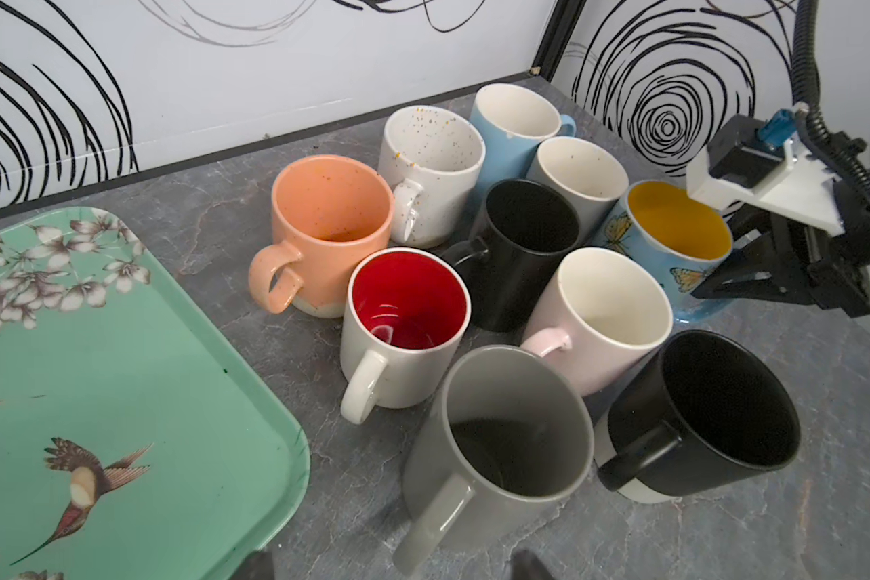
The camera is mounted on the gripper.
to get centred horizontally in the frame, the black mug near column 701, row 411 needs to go left.
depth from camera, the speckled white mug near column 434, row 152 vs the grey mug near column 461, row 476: farther
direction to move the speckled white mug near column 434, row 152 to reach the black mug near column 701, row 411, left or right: right
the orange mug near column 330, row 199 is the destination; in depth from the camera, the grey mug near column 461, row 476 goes farther
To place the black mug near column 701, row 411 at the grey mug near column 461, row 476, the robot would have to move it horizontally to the left in the image.
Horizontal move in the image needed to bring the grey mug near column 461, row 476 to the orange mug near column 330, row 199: left.
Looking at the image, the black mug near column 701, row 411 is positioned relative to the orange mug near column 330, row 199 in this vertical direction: down.
